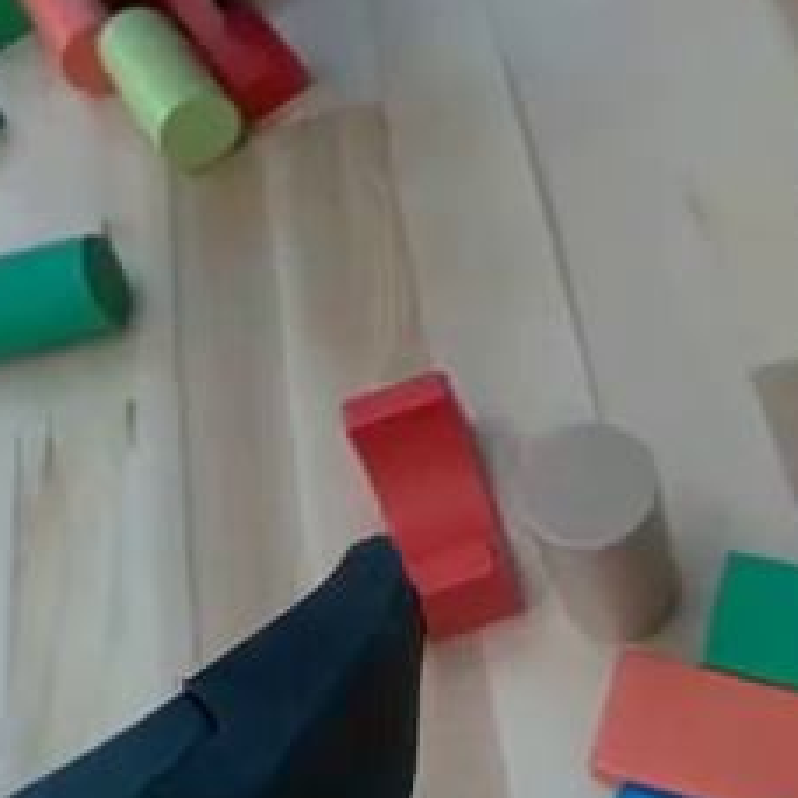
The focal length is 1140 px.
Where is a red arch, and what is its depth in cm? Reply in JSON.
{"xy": [439, 495], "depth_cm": 30.0}
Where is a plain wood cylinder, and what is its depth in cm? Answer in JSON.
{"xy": [589, 526], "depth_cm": 23.6}
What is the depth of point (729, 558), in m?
0.275
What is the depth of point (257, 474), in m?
0.329
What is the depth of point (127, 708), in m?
0.299
